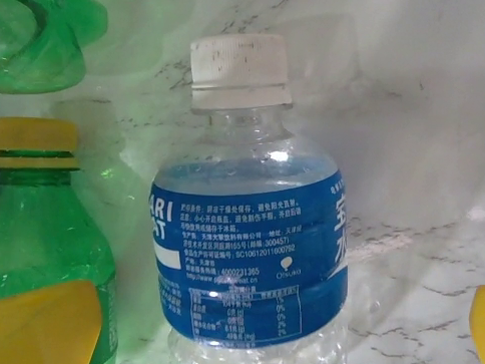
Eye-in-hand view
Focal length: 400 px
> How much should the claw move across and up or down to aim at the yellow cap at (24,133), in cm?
9.8 cm to the left, 1.7 cm up
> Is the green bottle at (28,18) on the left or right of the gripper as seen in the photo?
Left
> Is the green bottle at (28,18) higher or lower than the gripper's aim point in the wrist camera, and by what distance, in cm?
5.9 cm up
